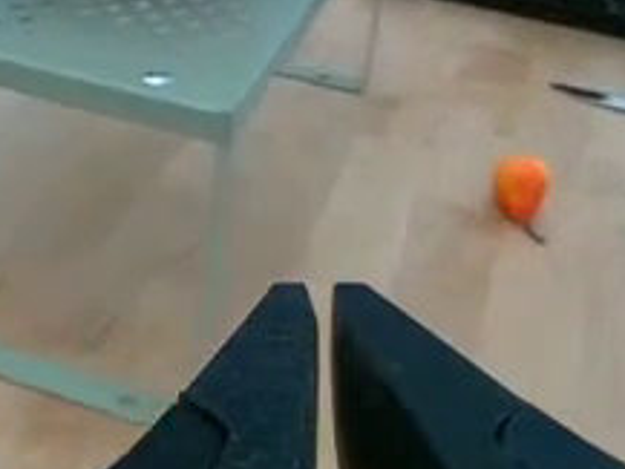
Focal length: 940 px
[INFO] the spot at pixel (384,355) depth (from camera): 8.7 cm.
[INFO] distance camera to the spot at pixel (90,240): 46.8 cm.
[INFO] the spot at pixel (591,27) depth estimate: 74.8 cm.
